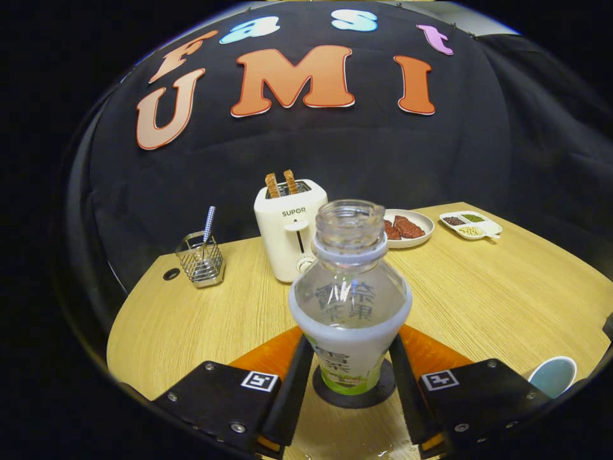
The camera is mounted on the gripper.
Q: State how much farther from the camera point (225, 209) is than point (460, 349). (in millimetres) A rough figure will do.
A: It's 403 mm farther away.
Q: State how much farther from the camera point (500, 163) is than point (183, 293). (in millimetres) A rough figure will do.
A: It's 270 mm farther away.
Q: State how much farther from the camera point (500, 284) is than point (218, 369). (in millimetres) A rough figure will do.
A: It's 171 mm farther away.
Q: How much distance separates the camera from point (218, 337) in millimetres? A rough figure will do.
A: That's 249 mm.
